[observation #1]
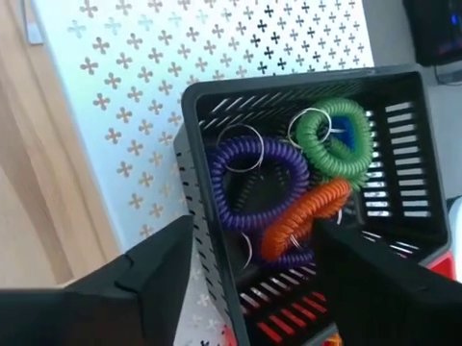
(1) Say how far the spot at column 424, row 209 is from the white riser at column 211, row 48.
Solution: Close to 6 inches.
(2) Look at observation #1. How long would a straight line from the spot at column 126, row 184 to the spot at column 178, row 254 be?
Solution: approx 3 inches
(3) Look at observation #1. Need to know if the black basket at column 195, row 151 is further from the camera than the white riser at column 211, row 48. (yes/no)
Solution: no
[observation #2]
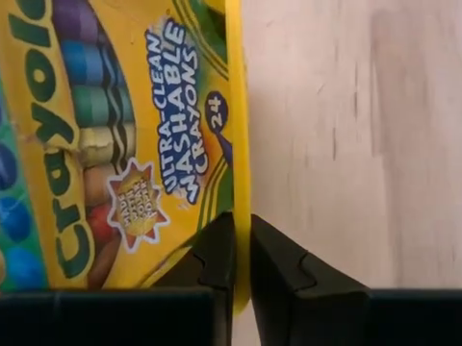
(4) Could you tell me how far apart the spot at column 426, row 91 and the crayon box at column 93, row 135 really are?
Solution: I get 6 inches.
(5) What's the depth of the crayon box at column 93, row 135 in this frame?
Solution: I'd say 3 inches.
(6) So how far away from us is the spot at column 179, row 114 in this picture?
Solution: I'd say 4 inches.
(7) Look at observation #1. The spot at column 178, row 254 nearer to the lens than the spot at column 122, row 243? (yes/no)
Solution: yes
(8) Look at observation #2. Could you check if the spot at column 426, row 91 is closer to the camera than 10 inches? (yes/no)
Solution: yes
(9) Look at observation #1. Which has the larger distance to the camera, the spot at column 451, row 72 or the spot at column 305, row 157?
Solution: Probably the spot at column 451, row 72.
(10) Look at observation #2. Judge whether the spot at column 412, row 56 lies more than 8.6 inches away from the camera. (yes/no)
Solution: no
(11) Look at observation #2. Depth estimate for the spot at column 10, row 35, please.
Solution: Looks like 2 inches.
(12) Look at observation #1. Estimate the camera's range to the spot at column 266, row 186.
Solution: 7 inches.
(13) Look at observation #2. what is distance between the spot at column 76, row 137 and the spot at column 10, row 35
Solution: ~1 inch
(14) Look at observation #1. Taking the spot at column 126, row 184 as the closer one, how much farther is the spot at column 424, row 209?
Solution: Looks like 2 inches.
